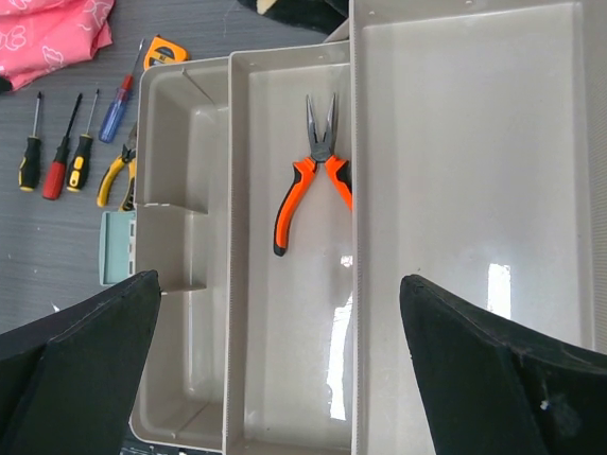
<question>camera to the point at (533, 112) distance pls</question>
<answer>I'd estimate 316 millimetres.</answer>
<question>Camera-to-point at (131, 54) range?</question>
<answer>About 609 millimetres.</answer>
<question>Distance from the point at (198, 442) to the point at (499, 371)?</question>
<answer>My estimate is 439 millimetres.</answer>
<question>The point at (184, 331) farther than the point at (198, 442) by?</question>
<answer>113 millimetres.</answer>
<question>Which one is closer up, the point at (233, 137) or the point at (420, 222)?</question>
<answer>The point at (420, 222) is nearer.</answer>
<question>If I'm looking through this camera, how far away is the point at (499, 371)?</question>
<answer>About 82 millimetres from the camera.</answer>
